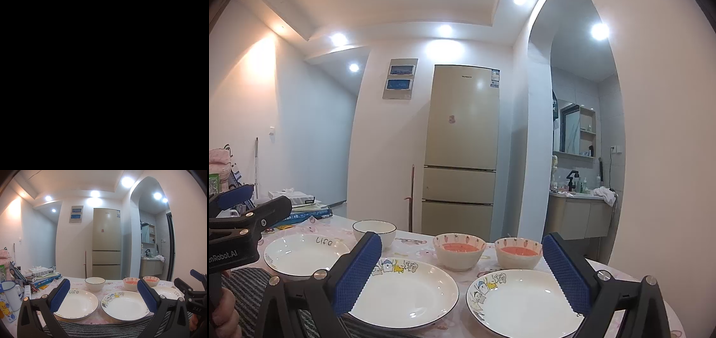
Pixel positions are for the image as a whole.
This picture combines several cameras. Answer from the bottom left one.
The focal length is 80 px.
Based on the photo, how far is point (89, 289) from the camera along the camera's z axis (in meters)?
0.440

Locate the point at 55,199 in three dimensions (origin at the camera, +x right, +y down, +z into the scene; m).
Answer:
(-1.412, -1.679, 1.543)

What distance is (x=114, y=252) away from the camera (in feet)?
4.589

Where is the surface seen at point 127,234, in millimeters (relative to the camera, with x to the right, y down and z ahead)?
(554, -485, 1703)

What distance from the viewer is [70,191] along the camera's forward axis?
1399 millimetres

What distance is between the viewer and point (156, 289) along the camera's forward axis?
1.172 ft

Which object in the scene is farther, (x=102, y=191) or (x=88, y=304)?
(x=102, y=191)

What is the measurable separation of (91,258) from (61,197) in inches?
77.21

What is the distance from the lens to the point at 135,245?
1.530 meters

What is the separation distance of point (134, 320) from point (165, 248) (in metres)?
2.368

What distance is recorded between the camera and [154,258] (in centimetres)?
172.4

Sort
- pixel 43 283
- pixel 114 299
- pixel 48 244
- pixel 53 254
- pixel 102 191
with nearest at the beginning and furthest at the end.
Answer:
pixel 114 299, pixel 43 283, pixel 102 191, pixel 48 244, pixel 53 254

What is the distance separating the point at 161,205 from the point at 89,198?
2066 millimetres

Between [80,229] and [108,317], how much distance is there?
1.871 meters

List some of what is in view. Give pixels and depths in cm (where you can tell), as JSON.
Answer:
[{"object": "counter", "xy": [99, 320], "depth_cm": 20.0}, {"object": "white bowl", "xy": [95, 283]}, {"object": "cartoon plate", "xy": [125, 305], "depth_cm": 27.6}]

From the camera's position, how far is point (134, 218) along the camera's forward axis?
149.1 centimetres

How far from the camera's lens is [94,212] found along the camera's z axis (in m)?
1.308

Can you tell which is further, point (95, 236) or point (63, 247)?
point (63, 247)
